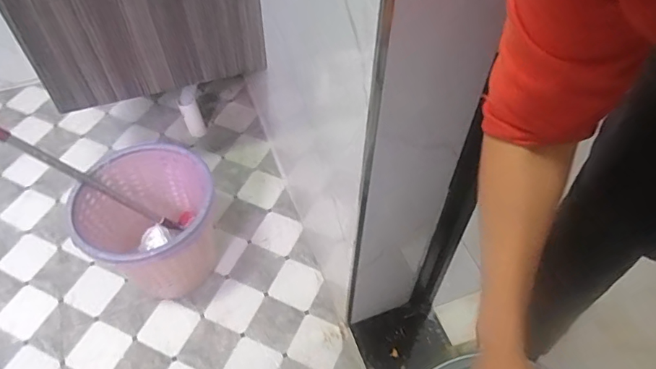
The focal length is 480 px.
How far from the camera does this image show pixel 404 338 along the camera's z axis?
1025 mm

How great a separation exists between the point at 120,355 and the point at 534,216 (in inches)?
36.96

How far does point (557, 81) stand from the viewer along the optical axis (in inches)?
12.70

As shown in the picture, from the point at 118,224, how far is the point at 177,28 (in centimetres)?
45.7

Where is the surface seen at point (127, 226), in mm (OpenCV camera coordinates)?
(-455, 94, 1082)

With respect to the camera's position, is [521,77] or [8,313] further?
[8,313]

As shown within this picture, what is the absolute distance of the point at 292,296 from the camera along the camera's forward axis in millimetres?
1119

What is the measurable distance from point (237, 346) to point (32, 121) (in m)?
1.125

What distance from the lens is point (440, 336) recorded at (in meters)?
1.028

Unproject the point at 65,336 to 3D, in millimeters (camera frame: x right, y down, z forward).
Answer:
(-591, 342, 1072)

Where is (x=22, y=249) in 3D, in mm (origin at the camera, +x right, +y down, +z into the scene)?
(-780, 165, 1217)

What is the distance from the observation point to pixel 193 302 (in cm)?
110.8

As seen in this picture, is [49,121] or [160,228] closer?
[160,228]

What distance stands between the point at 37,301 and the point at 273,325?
565 millimetres

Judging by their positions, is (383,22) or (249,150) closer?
(383,22)

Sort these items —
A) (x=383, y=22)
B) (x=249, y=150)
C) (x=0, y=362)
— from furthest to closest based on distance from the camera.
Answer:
1. (x=249, y=150)
2. (x=0, y=362)
3. (x=383, y=22)

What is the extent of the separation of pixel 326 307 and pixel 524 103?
32.11 inches

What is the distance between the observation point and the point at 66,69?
39.32 inches

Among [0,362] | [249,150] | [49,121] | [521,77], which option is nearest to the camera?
[521,77]

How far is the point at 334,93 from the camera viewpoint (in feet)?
4.708

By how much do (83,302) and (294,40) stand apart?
2.629 ft

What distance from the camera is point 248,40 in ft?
3.565

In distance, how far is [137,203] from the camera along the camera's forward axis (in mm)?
1098
